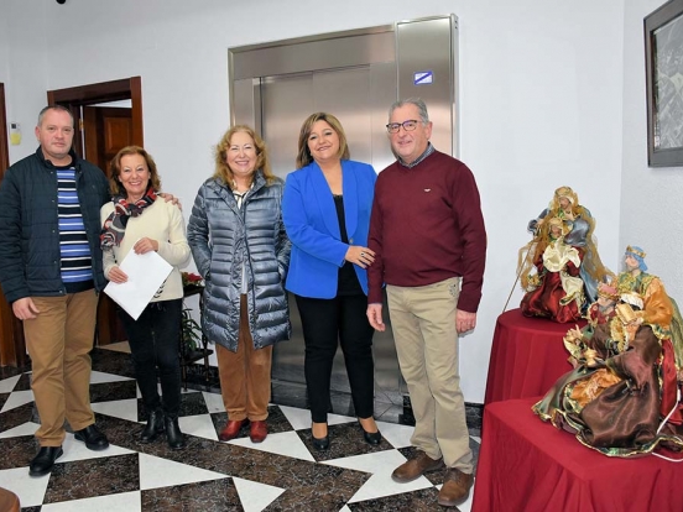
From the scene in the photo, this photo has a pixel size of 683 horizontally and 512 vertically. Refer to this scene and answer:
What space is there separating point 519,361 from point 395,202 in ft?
2.50

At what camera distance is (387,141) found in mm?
3059

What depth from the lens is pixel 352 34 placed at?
9.92 ft

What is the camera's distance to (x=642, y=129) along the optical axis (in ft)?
7.63

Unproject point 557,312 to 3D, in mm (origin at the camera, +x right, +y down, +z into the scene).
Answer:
(838, 218, 2210)

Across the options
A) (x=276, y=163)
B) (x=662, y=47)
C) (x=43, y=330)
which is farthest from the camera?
(x=276, y=163)

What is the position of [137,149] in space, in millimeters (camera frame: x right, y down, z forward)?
(-930, -489, 2574)

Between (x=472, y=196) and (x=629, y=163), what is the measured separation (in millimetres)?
857

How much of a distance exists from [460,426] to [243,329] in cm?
111

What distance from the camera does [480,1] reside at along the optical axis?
2.77 metres

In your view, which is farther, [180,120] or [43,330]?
[180,120]

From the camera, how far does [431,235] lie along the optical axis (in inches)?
84.6

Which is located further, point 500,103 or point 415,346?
point 500,103

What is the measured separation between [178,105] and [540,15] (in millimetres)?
2230

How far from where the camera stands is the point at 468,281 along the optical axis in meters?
2.16

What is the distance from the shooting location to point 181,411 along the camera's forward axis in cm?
317

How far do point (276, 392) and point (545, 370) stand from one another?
5.80 ft

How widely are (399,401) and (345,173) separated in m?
1.32

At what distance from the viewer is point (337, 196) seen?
8.21ft

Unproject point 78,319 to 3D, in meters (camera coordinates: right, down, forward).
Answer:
(-1.22, 0.29, 2.60)

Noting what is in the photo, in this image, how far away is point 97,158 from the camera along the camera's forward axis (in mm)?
4455

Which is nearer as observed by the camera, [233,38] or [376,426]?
[376,426]

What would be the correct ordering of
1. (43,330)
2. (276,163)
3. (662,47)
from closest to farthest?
(662,47), (43,330), (276,163)
